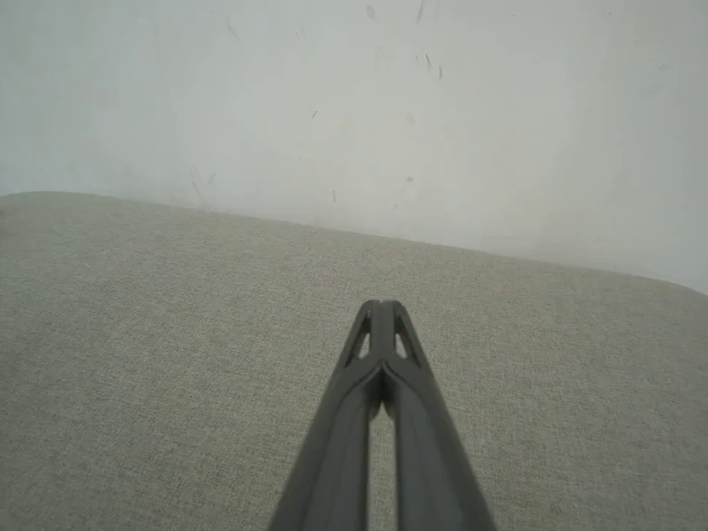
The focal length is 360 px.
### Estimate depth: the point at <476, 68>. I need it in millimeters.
461 millimeters

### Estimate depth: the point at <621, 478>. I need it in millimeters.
220 millimeters

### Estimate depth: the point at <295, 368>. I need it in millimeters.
284 millimeters

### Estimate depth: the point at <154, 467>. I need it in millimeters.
229 millimeters

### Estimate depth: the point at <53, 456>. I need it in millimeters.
234 millimeters

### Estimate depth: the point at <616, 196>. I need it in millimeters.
498 millimeters

